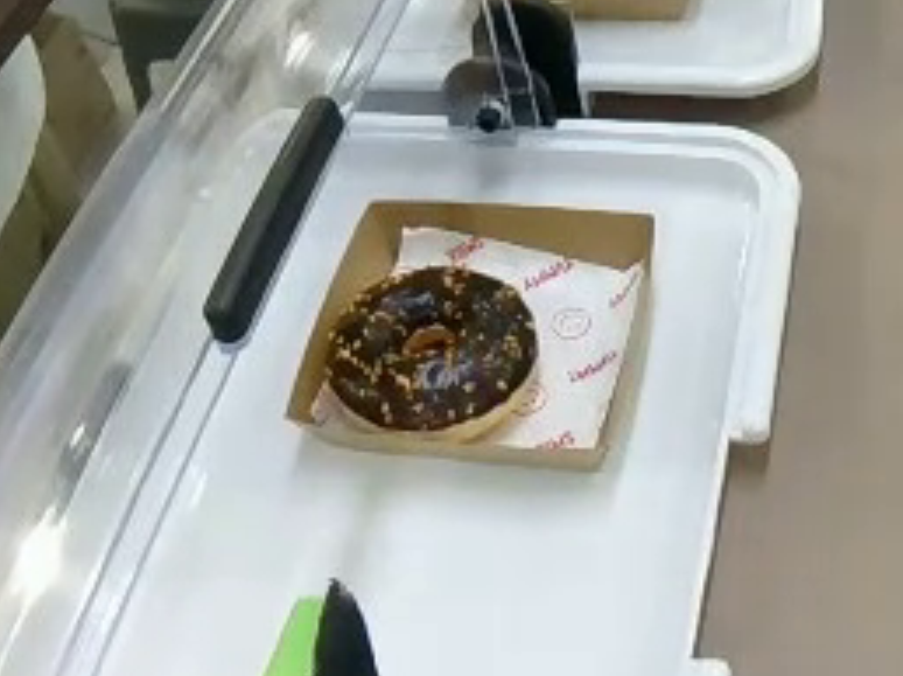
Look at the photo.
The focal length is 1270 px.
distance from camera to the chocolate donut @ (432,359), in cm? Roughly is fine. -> 55cm
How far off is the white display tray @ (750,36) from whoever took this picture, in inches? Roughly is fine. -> 28in
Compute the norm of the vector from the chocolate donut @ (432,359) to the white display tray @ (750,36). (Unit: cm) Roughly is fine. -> 27cm
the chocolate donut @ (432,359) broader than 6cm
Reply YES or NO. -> YES
